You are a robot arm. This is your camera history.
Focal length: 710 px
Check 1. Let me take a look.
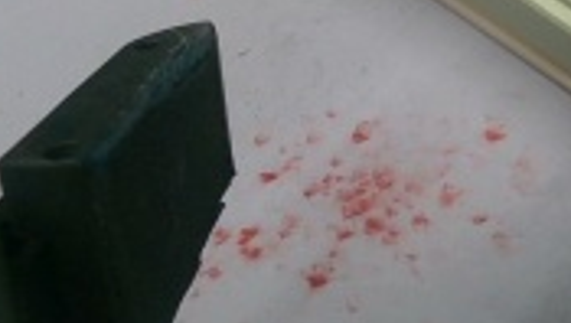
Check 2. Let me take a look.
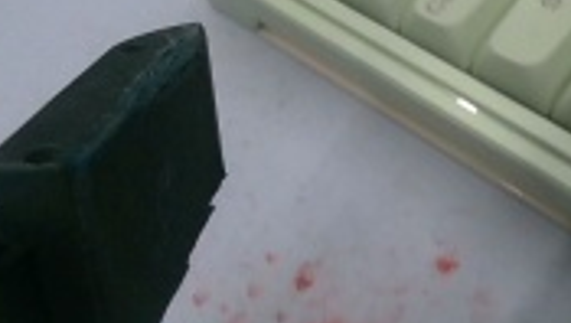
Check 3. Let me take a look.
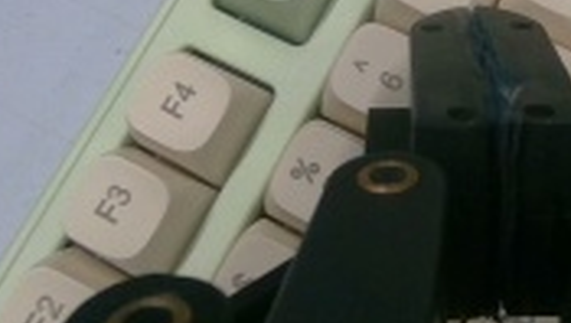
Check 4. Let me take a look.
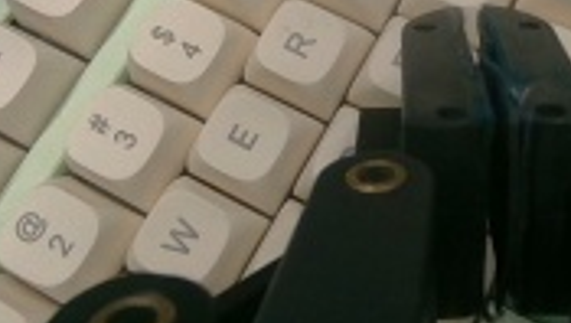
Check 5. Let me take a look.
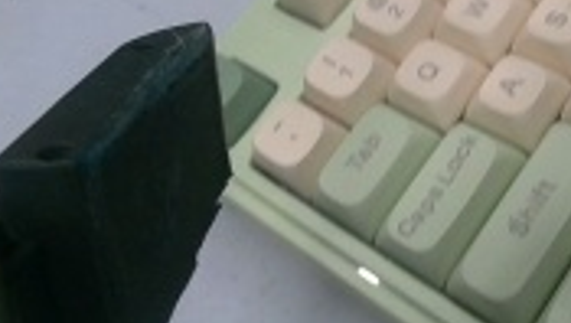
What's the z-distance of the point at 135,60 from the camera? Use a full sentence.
The point at 135,60 is at a depth of 3.9 inches.
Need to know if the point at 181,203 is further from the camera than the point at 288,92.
Nope
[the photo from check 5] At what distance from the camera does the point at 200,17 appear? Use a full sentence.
The point at 200,17 appears at a camera distance of 10.0 inches.
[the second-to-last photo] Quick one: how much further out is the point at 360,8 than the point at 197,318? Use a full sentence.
From the camera, the point at 360,8 is more distant than the point at 197,318 by 2.3 inches.
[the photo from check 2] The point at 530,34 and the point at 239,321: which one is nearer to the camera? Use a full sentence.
Between the point at 530,34 and the point at 239,321, the lens is nearest to the point at 530,34.
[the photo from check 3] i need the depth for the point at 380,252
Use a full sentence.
The camera's distance to the point at 380,252 comes out to 2.6 inches.
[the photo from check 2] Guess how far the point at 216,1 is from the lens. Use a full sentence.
The depth of the point at 216,1 is 8.0 inches.
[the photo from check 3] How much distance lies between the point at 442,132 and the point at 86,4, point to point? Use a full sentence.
The segment joining the point at 442,132 and the point at 86,4 has a length of 4.9 inches.
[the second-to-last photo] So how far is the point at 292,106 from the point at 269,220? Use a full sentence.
Measured point to point, the point at 292,106 and the point at 269,220 are 0.8 inches apart.
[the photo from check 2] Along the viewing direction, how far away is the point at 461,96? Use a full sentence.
The scene depth at the point at 461,96 is 5.1 inches.
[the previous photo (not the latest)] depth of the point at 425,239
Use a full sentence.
The photo places the point at 425,239 at a depth of 2.6 inches.
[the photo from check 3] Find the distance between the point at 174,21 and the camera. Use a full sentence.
The distance between the lens and the point at 174,21 is 5.2 inches.
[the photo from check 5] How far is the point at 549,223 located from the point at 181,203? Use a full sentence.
The distance separating the point at 549,223 and the point at 181,203 is roughly 2.6 inches.
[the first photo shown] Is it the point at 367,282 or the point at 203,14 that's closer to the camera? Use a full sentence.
Of the point at 367,282 and the point at 203,14, the one in front from the camera's view is the point at 367,282.
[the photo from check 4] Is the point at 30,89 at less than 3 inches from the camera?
Nope
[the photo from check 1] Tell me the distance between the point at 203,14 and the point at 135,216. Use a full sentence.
The segment joining the point at 203,14 and the point at 135,216 has a length of 5.4 inches.
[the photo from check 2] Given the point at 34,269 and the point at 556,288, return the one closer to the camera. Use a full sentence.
Of the point at 34,269 and the point at 556,288, the camera is closer to the point at 34,269.
